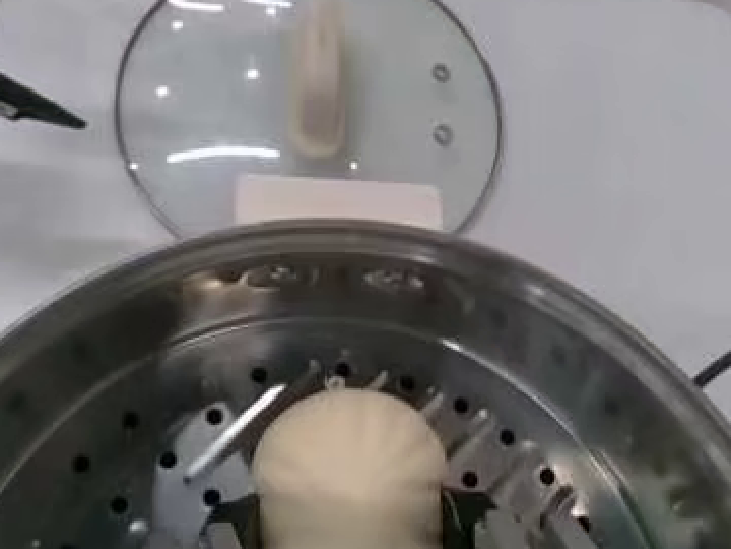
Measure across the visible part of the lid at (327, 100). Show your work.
True size ≈ 27.6 cm
Edges: (116, 104), (496, 98)
Size in pixels = √((496 − 116)² + (104 − 98)²) = 380 px
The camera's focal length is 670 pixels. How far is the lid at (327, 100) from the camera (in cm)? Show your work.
Distance = focal length × true size ÷ size in pixels = 670 × 27.6 ÷ 380 = 48.7 cm
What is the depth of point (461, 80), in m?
0.495
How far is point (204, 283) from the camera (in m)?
0.236
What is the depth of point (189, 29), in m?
0.491
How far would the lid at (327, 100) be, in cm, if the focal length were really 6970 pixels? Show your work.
Distance = focal length × true size ÷ size in pixels = 6970 × 27.6 ÷ 380 = 506.2 cm
